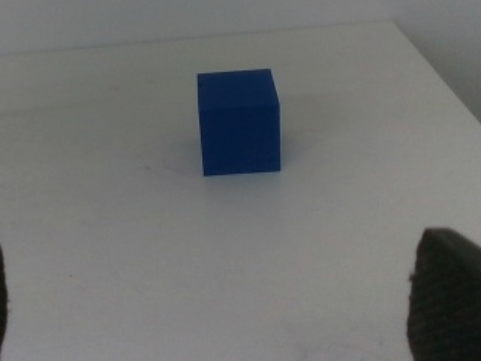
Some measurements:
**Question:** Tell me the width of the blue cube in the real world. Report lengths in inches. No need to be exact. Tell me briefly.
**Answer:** 2 inches or so.

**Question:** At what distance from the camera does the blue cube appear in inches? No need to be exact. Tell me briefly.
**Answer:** Somewhere near 17 inches.

